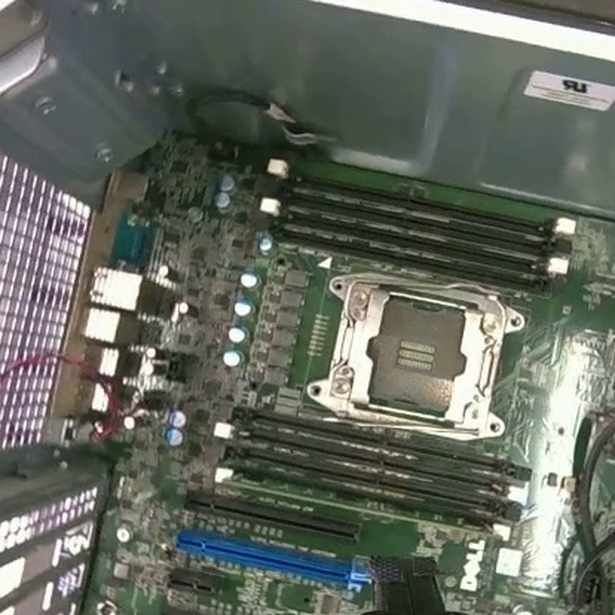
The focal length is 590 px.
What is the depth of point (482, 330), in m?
0.305
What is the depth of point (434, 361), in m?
0.306
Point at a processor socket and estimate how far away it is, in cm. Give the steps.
Location: (418, 346)
Edges: (336, 343), (497, 369)
Span in the image = √((497 − 336)² + (369 − 343)²) = 163 px
Actual span ≈ 8.5 cm
Depth = focal length × actual span / span in the image = 590 × 8.5 / 163 = 30.8 cm
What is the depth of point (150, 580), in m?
0.305
